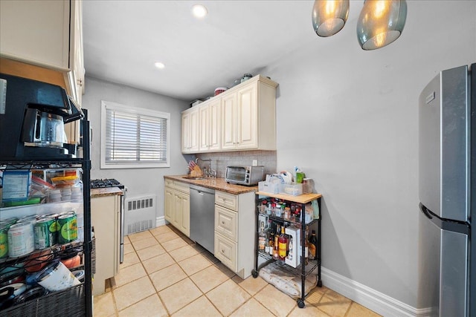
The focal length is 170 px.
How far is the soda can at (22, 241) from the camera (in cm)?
69.3
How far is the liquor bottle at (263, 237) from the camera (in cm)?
196.0
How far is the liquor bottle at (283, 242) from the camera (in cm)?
175.3
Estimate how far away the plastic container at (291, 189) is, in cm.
179.6
